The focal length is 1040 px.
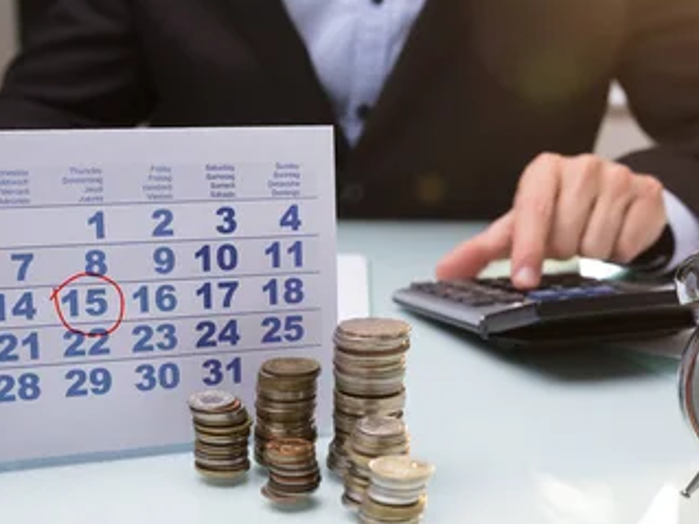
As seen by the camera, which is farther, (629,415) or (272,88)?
(272,88)

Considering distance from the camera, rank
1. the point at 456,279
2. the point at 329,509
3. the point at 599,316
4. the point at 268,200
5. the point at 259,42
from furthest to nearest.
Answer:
1. the point at 259,42
2. the point at 456,279
3. the point at 599,316
4. the point at 268,200
5. the point at 329,509

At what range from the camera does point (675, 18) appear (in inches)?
62.8

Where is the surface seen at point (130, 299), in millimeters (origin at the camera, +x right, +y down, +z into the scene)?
(-122, 21, 571)

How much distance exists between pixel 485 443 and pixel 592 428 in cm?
7

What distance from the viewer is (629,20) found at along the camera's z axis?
5.51ft

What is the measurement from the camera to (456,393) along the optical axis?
0.69 m

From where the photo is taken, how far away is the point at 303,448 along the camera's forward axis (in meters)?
0.52

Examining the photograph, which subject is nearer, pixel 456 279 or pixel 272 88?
pixel 456 279

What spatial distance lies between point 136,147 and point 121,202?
3 cm

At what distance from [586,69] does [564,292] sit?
1036 mm

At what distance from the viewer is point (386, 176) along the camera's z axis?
5.17ft

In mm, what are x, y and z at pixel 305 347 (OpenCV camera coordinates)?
(-26, 50, 609)

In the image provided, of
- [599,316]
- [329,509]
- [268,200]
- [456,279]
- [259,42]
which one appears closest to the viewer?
[329,509]

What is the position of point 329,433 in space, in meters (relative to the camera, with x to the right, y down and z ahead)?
(-0.01, 0.10, 0.60)

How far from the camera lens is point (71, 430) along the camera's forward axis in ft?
1.84

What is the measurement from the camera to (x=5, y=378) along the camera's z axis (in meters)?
0.55

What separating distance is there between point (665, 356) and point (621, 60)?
1046mm

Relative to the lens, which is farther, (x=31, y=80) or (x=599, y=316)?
(x=31, y=80)

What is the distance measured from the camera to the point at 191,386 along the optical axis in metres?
0.59

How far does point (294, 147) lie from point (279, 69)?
968mm

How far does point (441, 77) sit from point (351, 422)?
3.68 feet

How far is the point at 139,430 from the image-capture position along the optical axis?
1.89 ft
